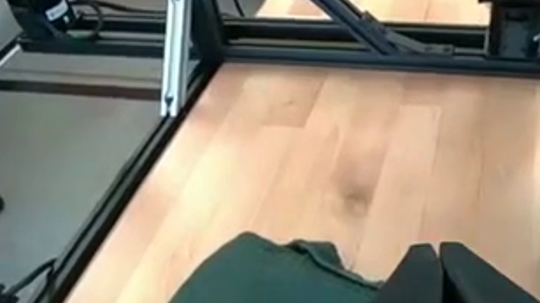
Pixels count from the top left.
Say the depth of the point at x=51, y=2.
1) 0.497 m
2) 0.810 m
2
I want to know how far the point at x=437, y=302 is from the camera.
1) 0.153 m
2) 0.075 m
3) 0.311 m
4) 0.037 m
2
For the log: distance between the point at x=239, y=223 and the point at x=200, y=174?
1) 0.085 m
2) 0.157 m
1
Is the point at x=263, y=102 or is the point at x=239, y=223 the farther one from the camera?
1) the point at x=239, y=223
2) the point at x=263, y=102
2
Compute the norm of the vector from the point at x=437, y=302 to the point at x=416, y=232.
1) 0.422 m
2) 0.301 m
1
